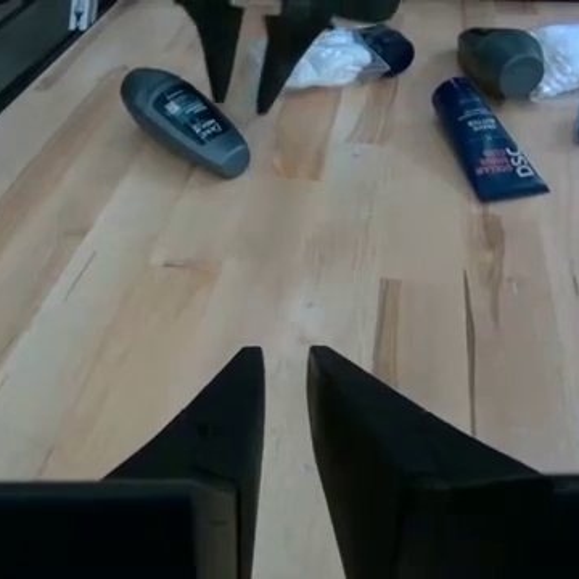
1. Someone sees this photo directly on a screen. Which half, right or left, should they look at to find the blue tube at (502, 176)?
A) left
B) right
B)
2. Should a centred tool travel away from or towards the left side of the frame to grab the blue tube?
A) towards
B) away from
B)
